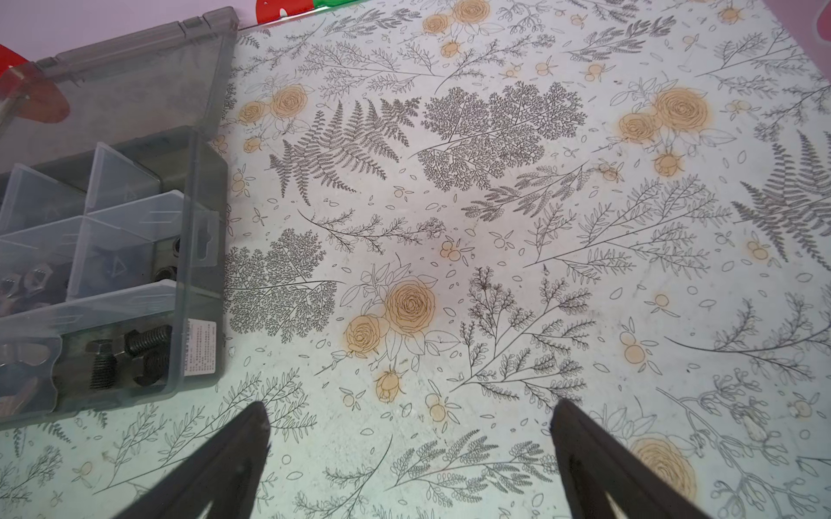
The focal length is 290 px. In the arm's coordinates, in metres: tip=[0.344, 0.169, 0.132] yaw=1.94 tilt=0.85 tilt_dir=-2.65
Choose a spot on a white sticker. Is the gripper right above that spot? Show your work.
White sticker: at (200, 354)
Going straight down, the gripper lands at: (431, 393)
Offset right in the picture ≈ -0.158 m
Offset up in the picture ≈ 0.026 m
Picture right, in the arm's axes = (cos(yaw), sin(yaw)) = (cos(1.94), sin(1.94)) = (-0.361, 0.933)
Picture up, in the arm's axes = (-sin(yaw), cos(yaw)) = (-0.933, -0.361)
Move = offset right × picture right + offset up × picture up = -0.158 × (-0.361, 0.933) + 0.026 × (-0.933, -0.361) = (0.033, -0.157) m
Target = tip + move = (0.344, 0.169) + (0.033, -0.157) = (0.377, 0.012) m
Distance to move = √(0.033² + (-0.157)²) = 0.160 m
Lined up (within 0.02 m)? 0.160 ≥ 0.02, so no
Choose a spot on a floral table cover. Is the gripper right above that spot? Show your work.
Floral table cover: at (529, 191)
Going straight down, the gripper lands at: (431, 393)
Offset right in the picture ≈ 0.087 m
Offset up in the picture ≈ 0.143 m
Picture right, in the arm's axes = (cos(yaw), sin(yaw)) = (cos(1.94), sin(1.94)) = (-0.361, 0.933)
Picture up, in the arm's axes = (-sin(yaw), cos(yaw)) = (-0.933, -0.361)
Move = offset right × picture right + offset up × picture up = 0.087 × (-0.361, 0.933) + 0.143 × (-0.933, -0.361) = (-0.165, 0.030) m
Target = tip + move = (0.344, 0.169) + (-0.165, 0.030) = (0.179, 0.199) m
Distance to move = √((-0.165)² + 0.030²) = 0.168 m
Lined up (within 0.02 m)? 0.168 ≥ 0.02, so no
